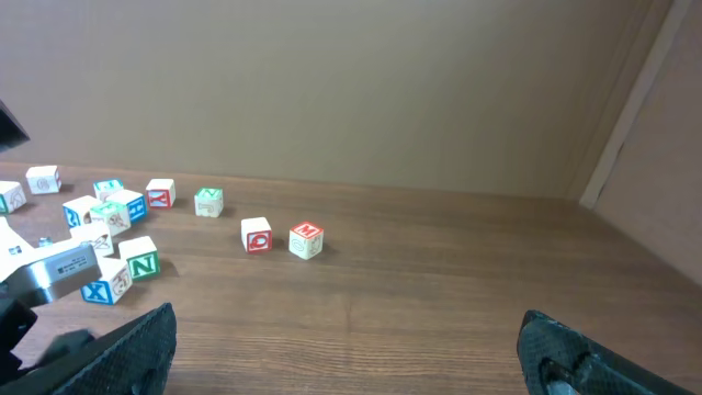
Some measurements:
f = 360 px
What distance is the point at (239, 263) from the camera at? Roughly 405 mm from the viewpoint.
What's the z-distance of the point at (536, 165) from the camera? 657 mm or so.
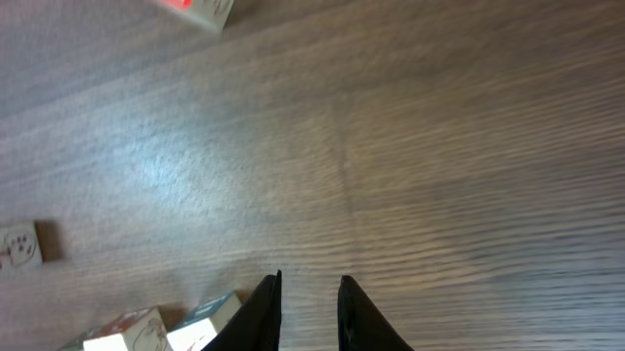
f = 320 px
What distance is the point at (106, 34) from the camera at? Roughly 184 mm from the viewpoint.
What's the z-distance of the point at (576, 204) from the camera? 139 mm or so.
